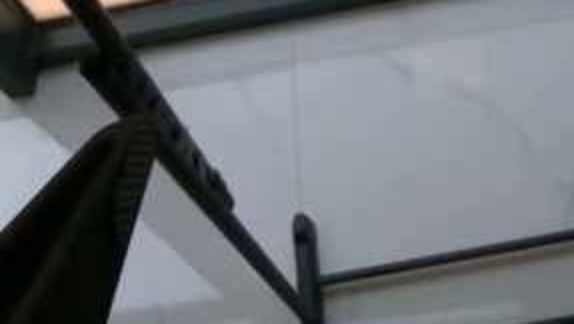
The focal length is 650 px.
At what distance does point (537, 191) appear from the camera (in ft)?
2.993

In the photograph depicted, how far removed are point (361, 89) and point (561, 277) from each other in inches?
16.22

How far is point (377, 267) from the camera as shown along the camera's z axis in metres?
0.918

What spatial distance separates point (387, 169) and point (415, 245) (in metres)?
0.123

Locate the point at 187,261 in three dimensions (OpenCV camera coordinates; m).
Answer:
(-0.146, 0.147, 1.004)

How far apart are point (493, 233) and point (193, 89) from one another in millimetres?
542

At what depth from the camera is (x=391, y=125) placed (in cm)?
100.1

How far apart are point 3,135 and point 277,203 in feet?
1.678

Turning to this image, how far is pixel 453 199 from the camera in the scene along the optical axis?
93.6 cm

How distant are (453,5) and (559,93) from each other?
23.0 centimetres

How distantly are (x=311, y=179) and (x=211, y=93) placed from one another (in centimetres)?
24.0

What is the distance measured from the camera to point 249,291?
96.7 centimetres

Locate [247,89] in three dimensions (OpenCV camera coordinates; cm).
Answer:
(-6.3, -12.1, 109.2)

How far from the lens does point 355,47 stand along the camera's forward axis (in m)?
1.073

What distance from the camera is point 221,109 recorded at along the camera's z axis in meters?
1.088

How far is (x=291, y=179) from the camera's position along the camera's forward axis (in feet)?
3.298

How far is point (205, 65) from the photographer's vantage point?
1131mm

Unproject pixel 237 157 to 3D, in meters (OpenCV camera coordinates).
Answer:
(-0.075, -0.009, 1.043)
